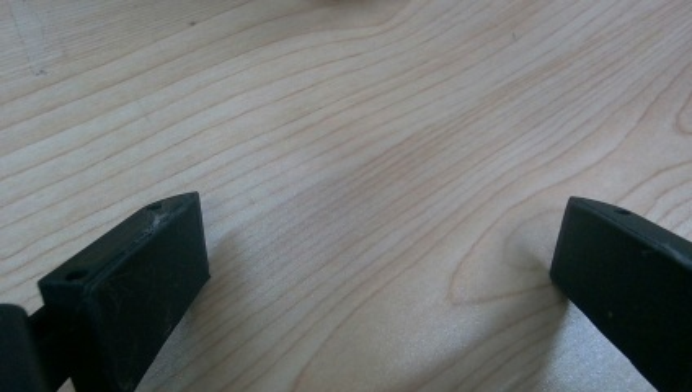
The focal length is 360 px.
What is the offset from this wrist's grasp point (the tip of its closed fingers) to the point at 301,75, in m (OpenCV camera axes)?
(-0.025, -0.050, 0.011)

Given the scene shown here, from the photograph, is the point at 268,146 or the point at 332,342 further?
the point at 268,146

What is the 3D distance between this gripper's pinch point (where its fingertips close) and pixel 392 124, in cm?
3.1

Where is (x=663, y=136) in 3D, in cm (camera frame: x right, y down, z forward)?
(10.4, -2.0, 11.5)

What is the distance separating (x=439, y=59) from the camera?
12.8 centimetres

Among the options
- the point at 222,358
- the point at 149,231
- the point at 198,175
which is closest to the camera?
the point at 149,231

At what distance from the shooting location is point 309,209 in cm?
10.4

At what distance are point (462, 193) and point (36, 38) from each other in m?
0.16

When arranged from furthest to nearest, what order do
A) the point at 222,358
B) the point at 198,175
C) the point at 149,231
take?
the point at 198,175
the point at 222,358
the point at 149,231

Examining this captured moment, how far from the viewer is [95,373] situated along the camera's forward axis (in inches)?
2.17

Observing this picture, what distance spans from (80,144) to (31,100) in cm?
2.8

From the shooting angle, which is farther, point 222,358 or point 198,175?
point 198,175

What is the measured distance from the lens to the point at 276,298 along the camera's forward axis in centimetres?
9.3

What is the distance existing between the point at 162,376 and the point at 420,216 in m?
0.08

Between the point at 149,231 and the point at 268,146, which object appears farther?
the point at 268,146

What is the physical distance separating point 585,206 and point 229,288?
0.09 metres

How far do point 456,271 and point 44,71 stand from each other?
0.15 meters

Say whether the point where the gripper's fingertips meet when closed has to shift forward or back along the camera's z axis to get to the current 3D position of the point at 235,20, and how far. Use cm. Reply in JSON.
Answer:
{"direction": "forward", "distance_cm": 2.2}

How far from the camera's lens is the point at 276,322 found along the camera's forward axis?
0.09 m

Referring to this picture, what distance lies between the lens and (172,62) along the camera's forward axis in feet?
0.42

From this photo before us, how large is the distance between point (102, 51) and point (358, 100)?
0.10m

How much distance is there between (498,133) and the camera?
115 mm

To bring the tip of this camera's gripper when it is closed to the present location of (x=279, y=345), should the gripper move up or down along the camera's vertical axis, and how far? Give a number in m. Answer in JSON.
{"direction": "down", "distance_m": 0.030}

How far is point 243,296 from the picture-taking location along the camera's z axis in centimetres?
9.4

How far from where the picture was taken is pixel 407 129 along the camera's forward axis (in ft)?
0.38

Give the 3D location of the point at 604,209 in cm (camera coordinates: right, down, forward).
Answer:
(5.4, 0.3, 7.3)

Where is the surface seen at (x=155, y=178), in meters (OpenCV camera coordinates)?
(-0.058, -0.005, 0.108)
